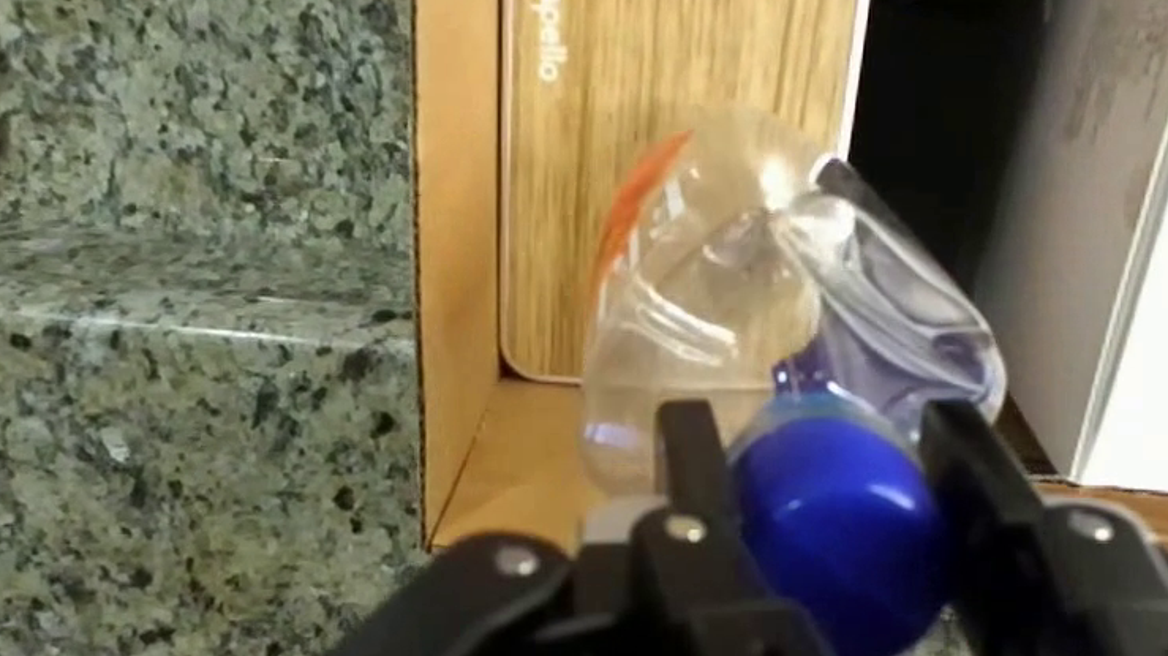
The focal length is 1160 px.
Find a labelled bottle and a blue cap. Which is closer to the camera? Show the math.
Labelled bottle: at (783, 313), depth ~ 19.2 cm
Blue cap: at (846, 527), depth ~ 14.8 cm
Depths: 14.8 < 19.2
Closer to the camera: blue cap
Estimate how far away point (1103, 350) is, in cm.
27.6
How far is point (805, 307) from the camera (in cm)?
19.3
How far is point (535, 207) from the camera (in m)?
0.324
